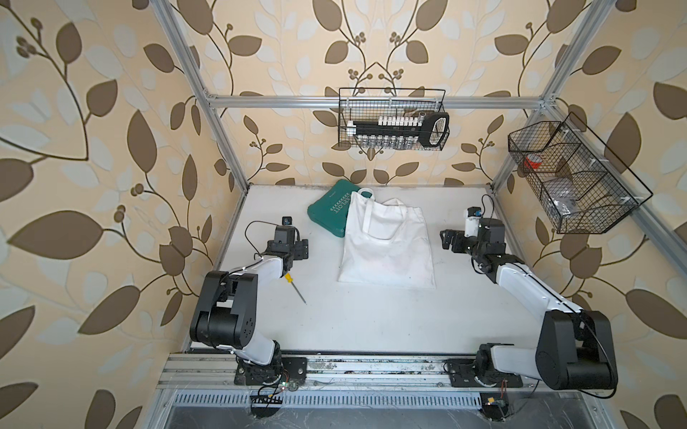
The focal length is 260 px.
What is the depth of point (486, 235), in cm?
69.4
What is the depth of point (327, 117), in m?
0.981
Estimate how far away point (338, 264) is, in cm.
97.6
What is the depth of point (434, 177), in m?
1.224
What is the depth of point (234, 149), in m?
1.119
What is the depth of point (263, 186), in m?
1.233
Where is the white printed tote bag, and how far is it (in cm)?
(387, 242), 99.3 cm
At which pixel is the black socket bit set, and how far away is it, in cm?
(431, 129), 85.1 cm
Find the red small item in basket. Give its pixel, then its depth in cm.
(534, 160), 88.8 cm
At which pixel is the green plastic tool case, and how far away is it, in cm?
(329, 211), 107.0 cm
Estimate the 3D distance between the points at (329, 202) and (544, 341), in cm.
83.1
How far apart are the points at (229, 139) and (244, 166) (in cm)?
14.3
